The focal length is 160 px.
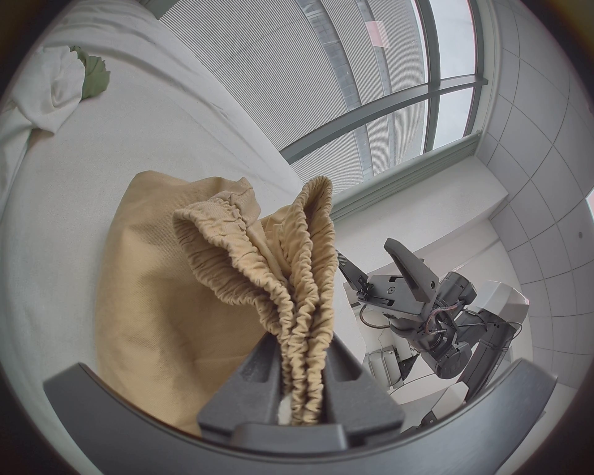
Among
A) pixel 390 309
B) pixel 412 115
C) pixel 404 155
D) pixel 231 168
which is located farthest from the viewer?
pixel 404 155

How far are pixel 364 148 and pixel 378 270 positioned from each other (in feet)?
4.34

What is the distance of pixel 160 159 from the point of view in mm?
180

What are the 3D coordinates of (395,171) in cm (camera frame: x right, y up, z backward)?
(107.6, 72.3, -149.7)

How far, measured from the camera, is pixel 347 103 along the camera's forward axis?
1.01 meters

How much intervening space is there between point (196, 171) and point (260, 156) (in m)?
0.43

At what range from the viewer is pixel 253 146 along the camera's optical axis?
0.58 m

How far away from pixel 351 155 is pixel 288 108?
696mm

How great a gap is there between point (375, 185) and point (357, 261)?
0.91 m

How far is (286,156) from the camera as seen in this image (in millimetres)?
1235

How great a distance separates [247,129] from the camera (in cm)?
62.0

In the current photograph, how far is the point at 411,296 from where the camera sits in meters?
0.15

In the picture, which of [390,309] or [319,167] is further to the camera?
[319,167]

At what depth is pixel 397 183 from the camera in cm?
164.4

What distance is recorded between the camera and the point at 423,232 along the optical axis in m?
1.57

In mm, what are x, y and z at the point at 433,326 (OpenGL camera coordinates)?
(181, -117, -155)

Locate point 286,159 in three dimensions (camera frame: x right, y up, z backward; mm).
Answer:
(-77, 638, -1226)

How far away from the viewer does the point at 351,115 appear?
1.06 metres

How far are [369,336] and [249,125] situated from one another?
2780mm

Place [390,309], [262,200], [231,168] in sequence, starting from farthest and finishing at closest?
[262,200] → [231,168] → [390,309]

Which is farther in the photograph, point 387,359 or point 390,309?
point 387,359

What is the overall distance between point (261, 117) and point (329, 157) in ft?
2.20

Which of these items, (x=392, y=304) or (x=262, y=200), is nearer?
(x=392, y=304)
